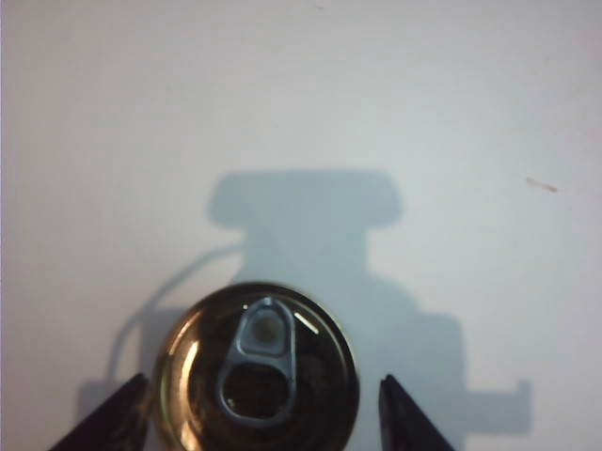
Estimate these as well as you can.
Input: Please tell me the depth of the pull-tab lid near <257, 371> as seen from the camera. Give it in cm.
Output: 11.3 cm
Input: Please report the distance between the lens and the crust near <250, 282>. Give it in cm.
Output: not in view
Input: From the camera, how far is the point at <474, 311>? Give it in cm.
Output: 18.1 cm
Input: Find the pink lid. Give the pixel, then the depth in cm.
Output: not found
